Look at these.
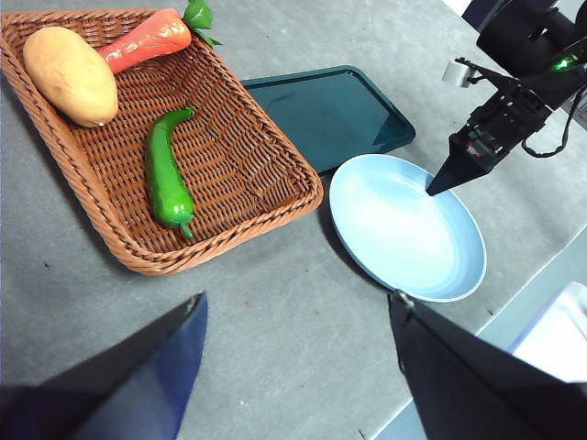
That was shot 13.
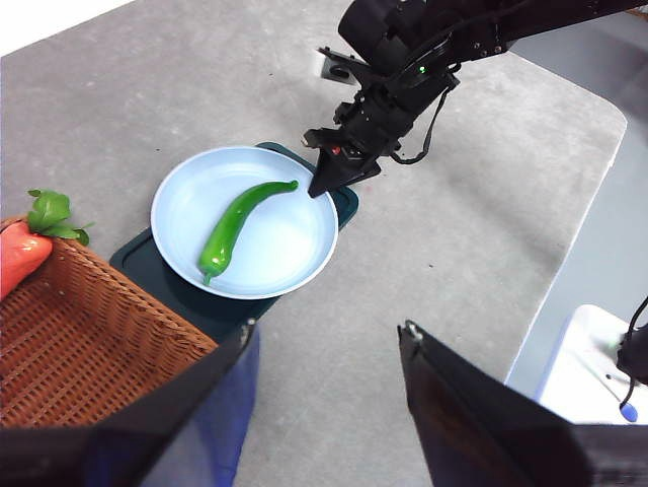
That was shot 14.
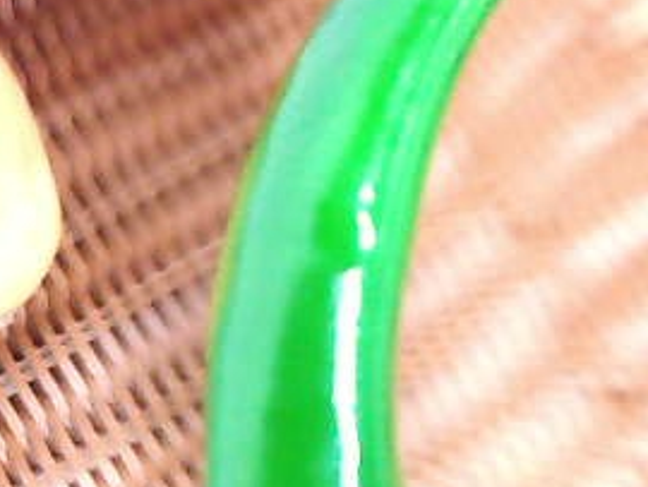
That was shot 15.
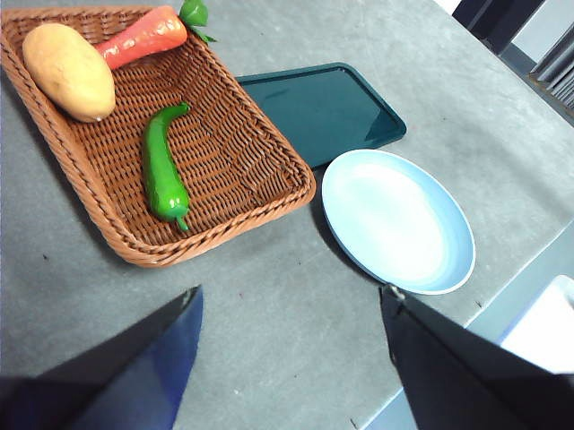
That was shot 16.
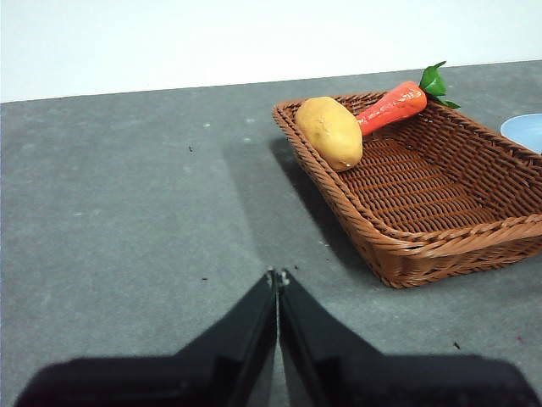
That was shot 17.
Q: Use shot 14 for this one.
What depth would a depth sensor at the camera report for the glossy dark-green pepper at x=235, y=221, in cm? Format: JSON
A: {"estimate_cm": 51.9}
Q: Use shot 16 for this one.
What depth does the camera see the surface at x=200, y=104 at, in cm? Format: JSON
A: {"estimate_cm": 44.9}
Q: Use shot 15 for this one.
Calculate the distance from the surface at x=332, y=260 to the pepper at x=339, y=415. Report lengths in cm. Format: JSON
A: {"estimate_cm": 1.4}
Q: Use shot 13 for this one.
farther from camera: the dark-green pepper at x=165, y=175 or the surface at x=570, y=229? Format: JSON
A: {"estimate": "surface at x=570, y=229"}
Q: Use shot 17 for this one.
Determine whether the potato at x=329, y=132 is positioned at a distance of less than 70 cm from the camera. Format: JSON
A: {"estimate": true}
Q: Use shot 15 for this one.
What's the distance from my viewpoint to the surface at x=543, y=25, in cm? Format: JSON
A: {"estimate_cm": 22.3}
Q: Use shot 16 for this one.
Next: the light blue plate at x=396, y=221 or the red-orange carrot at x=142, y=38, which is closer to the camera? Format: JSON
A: {"estimate": "red-orange carrot"}
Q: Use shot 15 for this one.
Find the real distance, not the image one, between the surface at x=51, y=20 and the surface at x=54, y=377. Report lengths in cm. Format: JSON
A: {"estimate_cm": 8.5}
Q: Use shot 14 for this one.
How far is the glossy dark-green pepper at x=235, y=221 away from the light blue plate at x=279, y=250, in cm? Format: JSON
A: {"estimate_cm": 5.9}
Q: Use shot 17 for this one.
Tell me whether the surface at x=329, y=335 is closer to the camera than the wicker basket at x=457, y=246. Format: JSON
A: {"estimate": true}
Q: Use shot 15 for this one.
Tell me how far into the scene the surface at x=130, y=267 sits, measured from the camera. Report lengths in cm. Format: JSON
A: {"estimate_cm": 25.3}
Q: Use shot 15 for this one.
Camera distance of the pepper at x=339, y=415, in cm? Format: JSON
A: {"estimate_cm": 9.5}
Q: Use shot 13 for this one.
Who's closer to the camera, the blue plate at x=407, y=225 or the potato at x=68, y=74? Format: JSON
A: {"estimate": "potato"}
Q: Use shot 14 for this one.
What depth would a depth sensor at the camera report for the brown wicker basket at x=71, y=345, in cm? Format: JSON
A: {"estimate_cm": 42.7}
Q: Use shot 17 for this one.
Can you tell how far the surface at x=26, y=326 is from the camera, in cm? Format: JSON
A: {"estimate_cm": 26.1}
